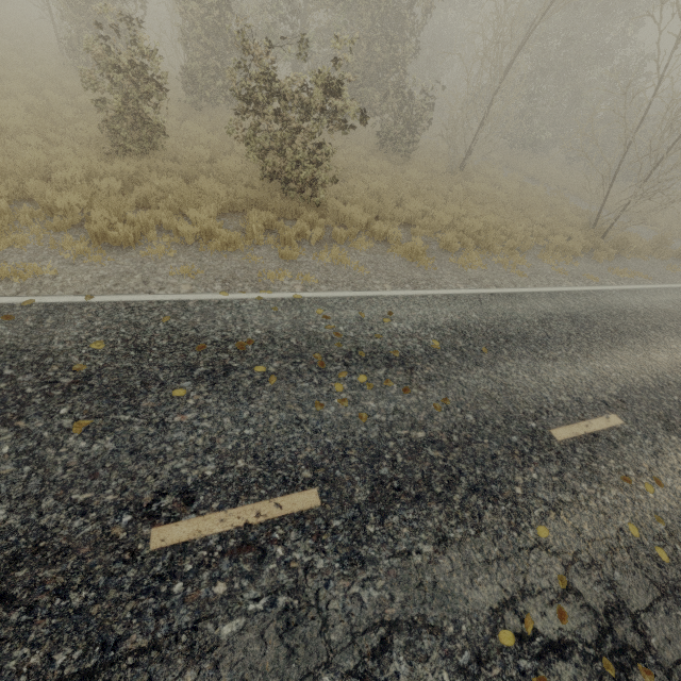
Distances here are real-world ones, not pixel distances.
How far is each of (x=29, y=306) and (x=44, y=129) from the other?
760 centimetres

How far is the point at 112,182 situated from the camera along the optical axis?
24.4 feet

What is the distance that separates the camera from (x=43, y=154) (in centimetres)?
778

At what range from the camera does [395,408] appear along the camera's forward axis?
454 cm

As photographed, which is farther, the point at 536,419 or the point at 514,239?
the point at 514,239

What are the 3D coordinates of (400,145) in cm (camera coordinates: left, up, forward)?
(-272, 883, 1540)

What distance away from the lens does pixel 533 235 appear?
39.6ft

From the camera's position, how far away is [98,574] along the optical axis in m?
2.65

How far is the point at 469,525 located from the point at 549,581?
2.78 feet

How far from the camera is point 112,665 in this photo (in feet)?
7.61

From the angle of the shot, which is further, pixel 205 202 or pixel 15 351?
pixel 205 202

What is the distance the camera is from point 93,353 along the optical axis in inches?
166

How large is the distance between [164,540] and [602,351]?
791cm

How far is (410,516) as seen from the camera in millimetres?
3504

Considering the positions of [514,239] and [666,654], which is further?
[514,239]

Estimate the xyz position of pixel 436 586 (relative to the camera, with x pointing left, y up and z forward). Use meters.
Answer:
(-0.87, -2.24, 3.09)

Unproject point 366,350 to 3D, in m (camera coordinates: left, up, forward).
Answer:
(-0.41, -0.16, 5.33)

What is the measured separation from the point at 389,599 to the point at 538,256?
10767 millimetres

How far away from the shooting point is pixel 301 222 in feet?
26.4

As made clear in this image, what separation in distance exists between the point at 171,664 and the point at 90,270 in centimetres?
565

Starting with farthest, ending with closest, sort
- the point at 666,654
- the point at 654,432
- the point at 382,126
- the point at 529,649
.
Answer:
the point at 382,126
the point at 654,432
the point at 666,654
the point at 529,649

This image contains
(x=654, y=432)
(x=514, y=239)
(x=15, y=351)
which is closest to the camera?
(x=15, y=351)

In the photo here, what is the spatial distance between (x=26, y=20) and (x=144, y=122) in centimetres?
2445
